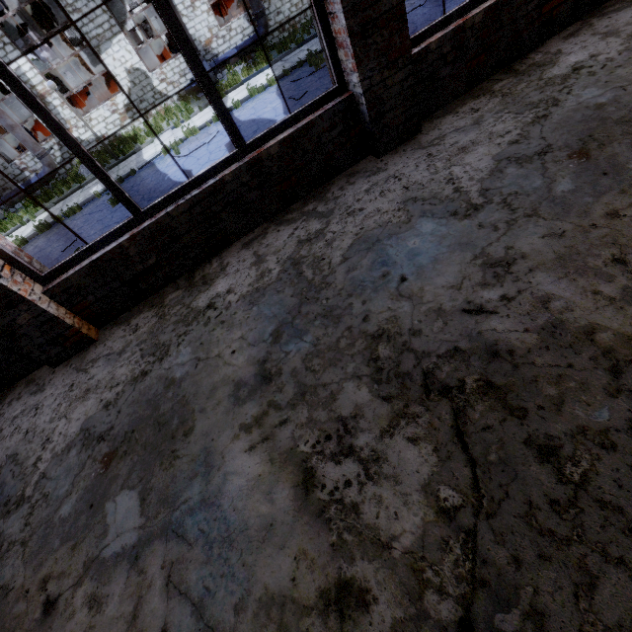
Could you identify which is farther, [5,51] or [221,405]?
[5,51]

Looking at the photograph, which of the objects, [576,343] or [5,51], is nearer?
[576,343]

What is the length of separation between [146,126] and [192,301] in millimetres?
17426

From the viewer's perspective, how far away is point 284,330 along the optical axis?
2.63m

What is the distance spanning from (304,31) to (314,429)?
21.3 meters

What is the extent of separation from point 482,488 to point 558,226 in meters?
1.85

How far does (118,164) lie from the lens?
48.8 feet

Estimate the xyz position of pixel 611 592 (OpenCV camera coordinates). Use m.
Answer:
(1.10, 1.03, 1.18)

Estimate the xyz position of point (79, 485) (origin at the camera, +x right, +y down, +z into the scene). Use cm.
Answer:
(-186, 133, 248)

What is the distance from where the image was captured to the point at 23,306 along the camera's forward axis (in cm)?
314

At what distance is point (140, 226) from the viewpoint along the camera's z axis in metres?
3.36

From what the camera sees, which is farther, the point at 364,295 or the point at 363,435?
the point at 364,295

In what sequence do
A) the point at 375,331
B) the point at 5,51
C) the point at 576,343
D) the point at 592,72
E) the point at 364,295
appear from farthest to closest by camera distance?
1. the point at 5,51
2. the point at 592,72
3. the point at 364,295
4. the point at 375,331
5. the point at 576,343

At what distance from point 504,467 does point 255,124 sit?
38.3ft

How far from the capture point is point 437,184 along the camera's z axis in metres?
3.00

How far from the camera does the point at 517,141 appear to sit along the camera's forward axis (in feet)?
9.60

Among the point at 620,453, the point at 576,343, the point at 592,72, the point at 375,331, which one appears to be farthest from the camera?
the point at 592,72

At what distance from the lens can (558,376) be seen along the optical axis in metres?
1.67

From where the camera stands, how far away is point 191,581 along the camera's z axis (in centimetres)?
176

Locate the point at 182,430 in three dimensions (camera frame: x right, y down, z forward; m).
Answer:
(-1.02, 0.87, 2.42)

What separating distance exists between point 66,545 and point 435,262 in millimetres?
3349

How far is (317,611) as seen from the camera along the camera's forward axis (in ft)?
4.83

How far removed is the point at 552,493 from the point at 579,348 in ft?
2.56
